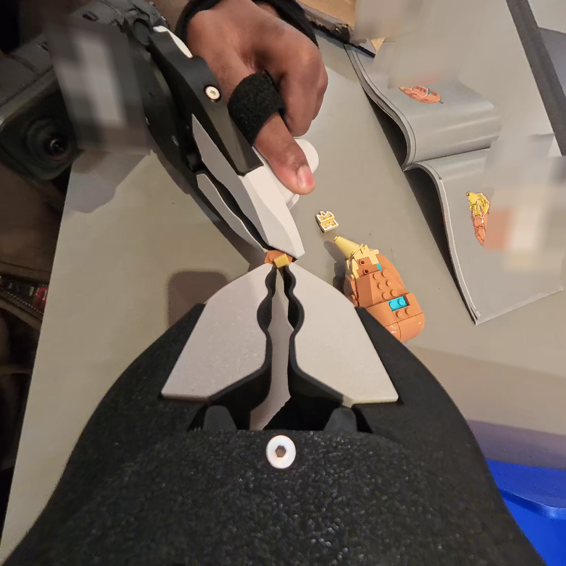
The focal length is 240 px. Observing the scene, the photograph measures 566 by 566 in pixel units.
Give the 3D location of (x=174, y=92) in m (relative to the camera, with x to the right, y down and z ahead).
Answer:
(-0.056, -0.098, 0.123)

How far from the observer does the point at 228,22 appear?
0.124 m

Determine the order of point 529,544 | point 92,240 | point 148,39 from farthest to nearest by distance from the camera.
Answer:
1. point 92,240
2. point 148,39
3. point 529,544

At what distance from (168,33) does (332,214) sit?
0.547 feet

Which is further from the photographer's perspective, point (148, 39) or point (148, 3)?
point (148, 3)

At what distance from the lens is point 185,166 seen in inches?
6.72

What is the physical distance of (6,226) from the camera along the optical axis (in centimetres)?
17.0

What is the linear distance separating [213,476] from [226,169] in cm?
13.0

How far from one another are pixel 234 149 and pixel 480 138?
31.3 centimetres

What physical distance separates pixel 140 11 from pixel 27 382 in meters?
0.256

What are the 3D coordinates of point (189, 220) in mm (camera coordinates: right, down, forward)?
(-83, -56, 214)

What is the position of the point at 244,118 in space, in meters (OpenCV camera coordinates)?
(-0.020, -0.083, 0.123)

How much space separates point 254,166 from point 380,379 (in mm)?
111

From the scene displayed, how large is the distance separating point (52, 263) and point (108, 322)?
7.6 cm

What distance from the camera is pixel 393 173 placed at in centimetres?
26.8

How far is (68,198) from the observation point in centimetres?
19.9

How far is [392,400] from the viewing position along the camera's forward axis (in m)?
0.065

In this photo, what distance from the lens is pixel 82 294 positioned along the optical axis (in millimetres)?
185

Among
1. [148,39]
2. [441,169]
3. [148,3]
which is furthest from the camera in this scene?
[441,169]

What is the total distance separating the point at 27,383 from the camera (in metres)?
0.176

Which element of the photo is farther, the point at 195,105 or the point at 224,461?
the point at 195,105

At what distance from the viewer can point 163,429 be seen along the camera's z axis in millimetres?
57

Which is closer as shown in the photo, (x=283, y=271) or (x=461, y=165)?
(x=283, y=271)
